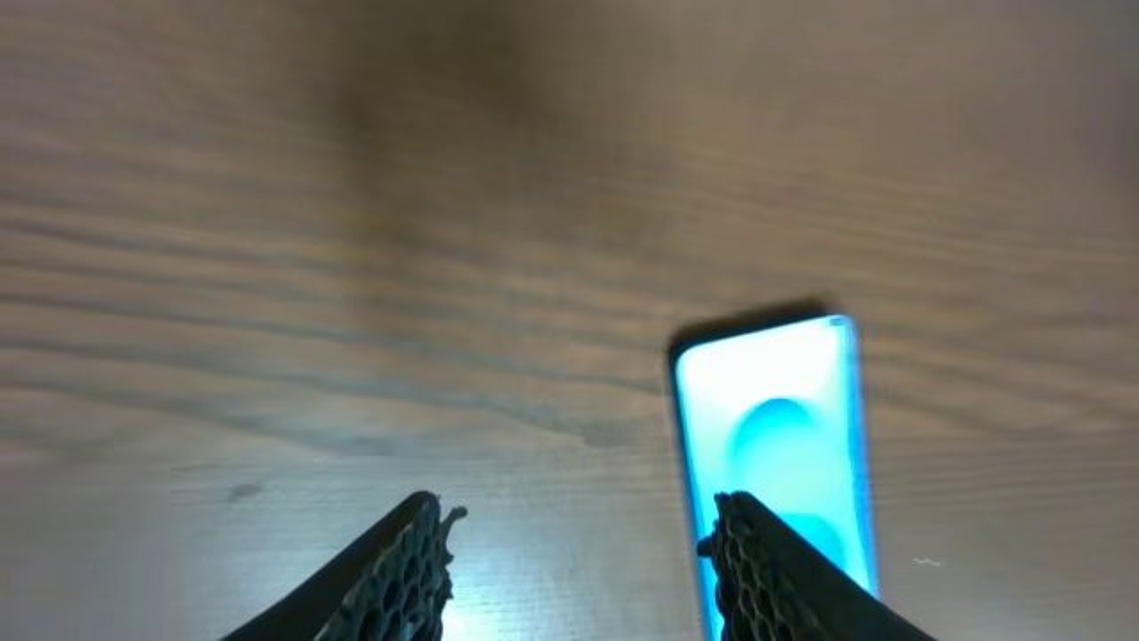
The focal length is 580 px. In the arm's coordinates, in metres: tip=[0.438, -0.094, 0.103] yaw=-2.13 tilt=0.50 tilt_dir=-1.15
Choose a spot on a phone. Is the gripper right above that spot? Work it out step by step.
Phone: at (760, 364)
Spot straight below the gripper: (479, 406)
Error right in the picture ≈ 0.103 m
Error up in the picture ≈ 0.013 m
Picture right, in the arm's axes = (cos(yaw), sin(yaw)) = (cos(-2.13), sin(-2.13)) = (-0.531, -0.848)
Picture up, in the arm's axes = (-sin(yaw), cos(yaw)) = (0.848, -0.531)
Move = error right × picture right + error up × picture up = 0.103 × (-0.531, -0.848) + 0.013 × (0.848, -0.531) = (-0.044, -0.094) m
New position = tip + move = (0.438, -0.094) + (-0.044, -0.094) = (0.394, -0.188) m
Distance to move = √((-0.044)² + (-0.094)²) = 0.104 m
Lined up (within 0.02 m)? 0.104 ≥ 0.02, so no
